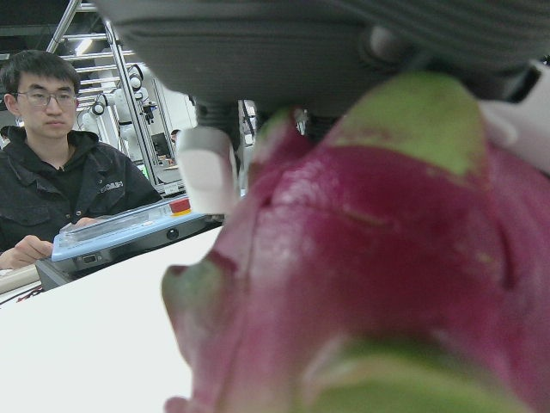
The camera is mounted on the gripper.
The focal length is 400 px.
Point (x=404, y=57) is 12.7 centimetres above the table.
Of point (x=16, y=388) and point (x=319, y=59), point (x=319, y=59) is higher.
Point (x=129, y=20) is 14.5 centimetres above the table.
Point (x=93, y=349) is 0.0 centimetres above the table.
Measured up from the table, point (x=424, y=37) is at 12.8 centimetres.
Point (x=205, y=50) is 13.7 centimetres above the table.
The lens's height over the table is 12.1 centimetres.
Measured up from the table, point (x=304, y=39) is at 13.4 centimetres.
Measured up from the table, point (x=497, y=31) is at 12.7 centimetres.
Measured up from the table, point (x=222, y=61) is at 13.4 centimetres.
